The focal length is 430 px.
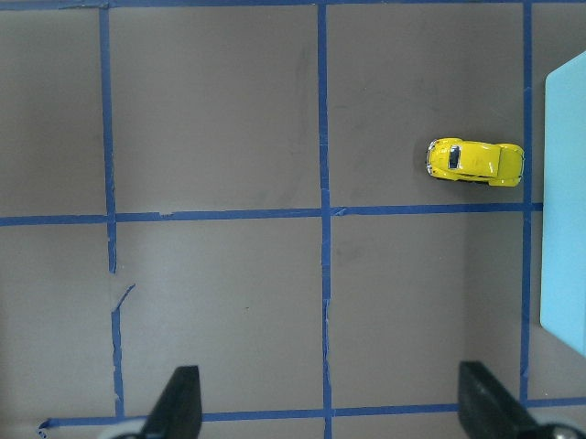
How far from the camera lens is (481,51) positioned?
487 mm

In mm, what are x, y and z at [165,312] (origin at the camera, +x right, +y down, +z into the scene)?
(-152, 109, 499)

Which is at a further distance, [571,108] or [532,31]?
[532,31]

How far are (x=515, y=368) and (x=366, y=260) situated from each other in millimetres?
227

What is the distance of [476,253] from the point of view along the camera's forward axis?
0.505 m

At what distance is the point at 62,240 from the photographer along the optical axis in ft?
1.605

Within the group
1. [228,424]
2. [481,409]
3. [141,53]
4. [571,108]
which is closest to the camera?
[481,409]

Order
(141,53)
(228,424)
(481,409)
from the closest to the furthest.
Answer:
(481,409), (141,53), (228,424)

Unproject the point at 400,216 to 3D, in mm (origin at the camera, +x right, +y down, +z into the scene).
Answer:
(124, -4, 499)

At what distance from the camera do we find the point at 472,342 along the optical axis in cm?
51.3

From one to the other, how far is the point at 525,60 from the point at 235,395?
0.518m

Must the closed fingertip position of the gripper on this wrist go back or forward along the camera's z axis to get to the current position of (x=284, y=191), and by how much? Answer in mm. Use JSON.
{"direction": "forward", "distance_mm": 333}

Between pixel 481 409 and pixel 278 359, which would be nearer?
pixel 481 409

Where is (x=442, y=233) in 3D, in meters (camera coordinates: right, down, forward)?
(0.174, 0.017, 0.502)

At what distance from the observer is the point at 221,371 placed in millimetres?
506

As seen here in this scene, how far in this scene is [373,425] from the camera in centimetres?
51.7

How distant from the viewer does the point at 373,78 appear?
1.595 ft

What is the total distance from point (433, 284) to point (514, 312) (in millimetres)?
105

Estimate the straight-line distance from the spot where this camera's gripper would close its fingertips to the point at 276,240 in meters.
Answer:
0.340

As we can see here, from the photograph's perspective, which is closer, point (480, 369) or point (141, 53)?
point (480, 369)

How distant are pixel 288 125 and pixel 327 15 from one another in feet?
0.429

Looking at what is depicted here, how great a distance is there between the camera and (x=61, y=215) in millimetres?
487

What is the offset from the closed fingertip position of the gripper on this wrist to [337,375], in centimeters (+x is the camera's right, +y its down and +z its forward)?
(3.9, 13.0, 35.1)

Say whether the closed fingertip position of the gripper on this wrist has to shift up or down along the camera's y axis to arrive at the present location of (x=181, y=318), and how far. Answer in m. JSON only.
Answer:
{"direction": "down", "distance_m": 0.059}

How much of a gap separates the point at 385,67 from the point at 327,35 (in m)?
0.075

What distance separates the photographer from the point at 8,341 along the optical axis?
496 millimetres
